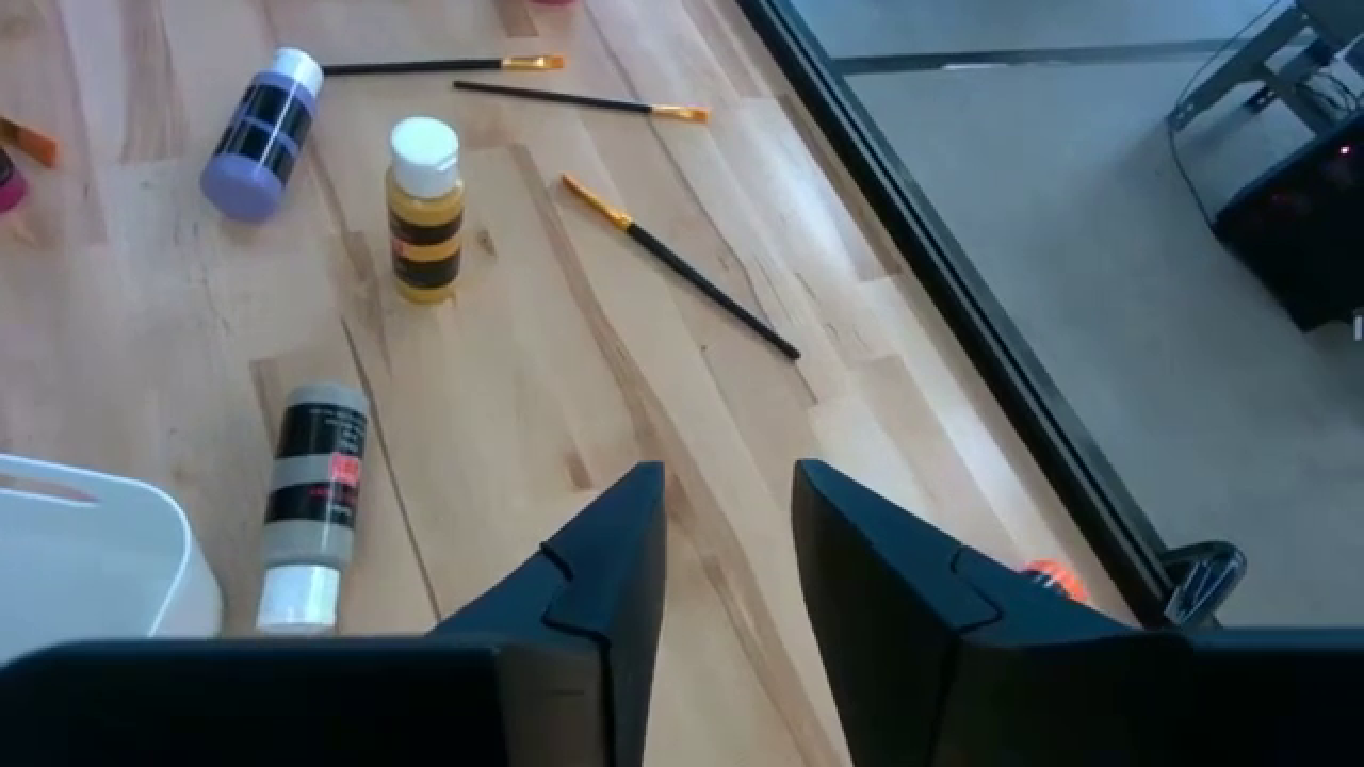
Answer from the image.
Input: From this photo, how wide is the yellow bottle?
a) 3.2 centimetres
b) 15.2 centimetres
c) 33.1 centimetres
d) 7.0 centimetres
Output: a
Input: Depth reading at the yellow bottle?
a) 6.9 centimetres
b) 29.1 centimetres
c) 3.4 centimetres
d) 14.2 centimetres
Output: b
